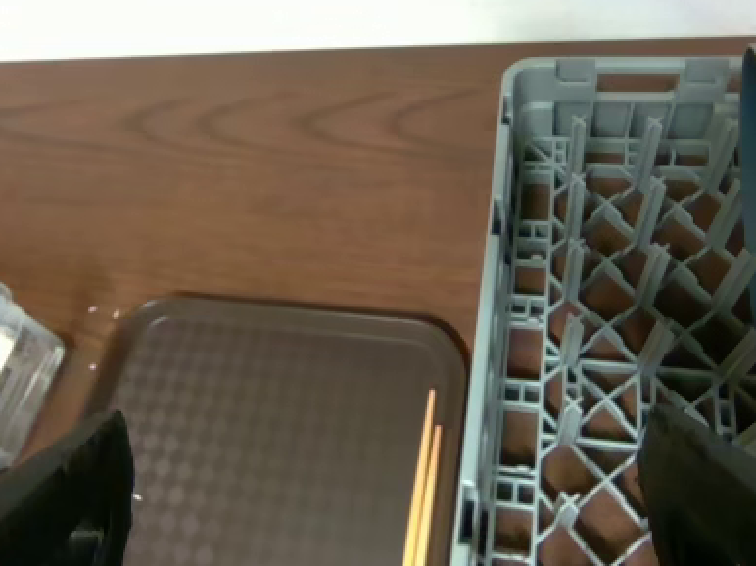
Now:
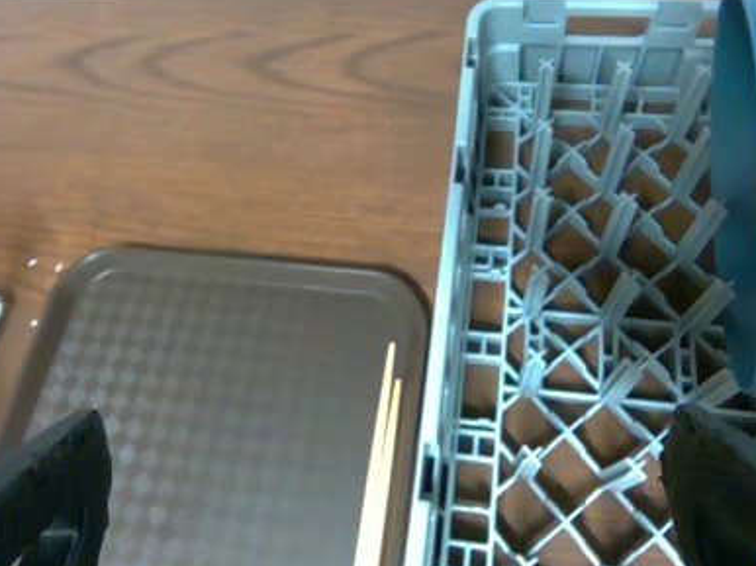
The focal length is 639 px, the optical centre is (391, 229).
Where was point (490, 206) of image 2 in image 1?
[527, 257]
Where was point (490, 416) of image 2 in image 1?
[529, 463]
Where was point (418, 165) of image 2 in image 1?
[456, 217]
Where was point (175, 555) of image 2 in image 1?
out of view
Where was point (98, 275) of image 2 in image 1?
[153, 322]
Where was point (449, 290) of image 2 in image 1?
[487, 339]
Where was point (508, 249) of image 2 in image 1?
[544, 299]
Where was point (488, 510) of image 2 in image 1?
[528, 558]
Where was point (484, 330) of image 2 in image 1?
[522, 377]
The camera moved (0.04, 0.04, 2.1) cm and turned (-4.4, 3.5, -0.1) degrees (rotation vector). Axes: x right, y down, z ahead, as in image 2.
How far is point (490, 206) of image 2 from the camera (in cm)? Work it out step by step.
In image 1: (527, 257)
Lens distortion: small
Corrected for the turn = (527, 257) rotated by (4.4, -3.5, 0.1) degrees = (487, 208)
Disparity in x = 487 − 490 = -3 px, too small to triangulate
Depth by eye ≈ 49.4 cm
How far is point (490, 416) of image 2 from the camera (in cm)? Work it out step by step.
In image 1: (529, 463)
Lens distortion: small
Corrected for the turn = (529, 463) rotated by (4.4, -3.5, 0.1) degrees = (485, 407)
Disparity in y = 407 − 416 = -9 px, too small to triangulate
Depth by eye ≈ 42.4 cm
